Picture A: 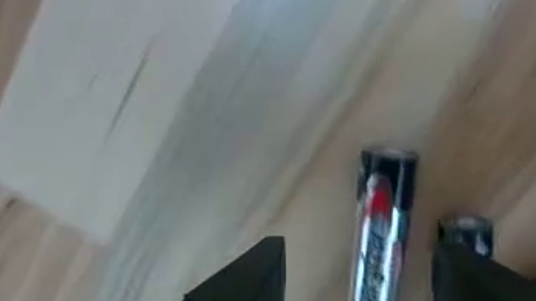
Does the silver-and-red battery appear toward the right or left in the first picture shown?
right
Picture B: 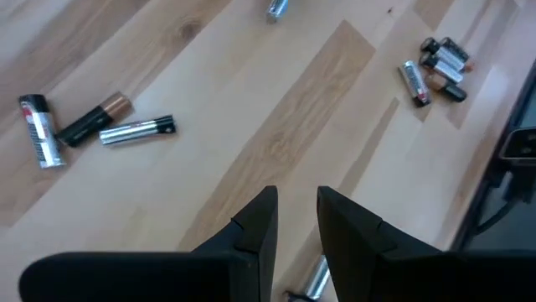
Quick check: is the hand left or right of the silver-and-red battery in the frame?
right
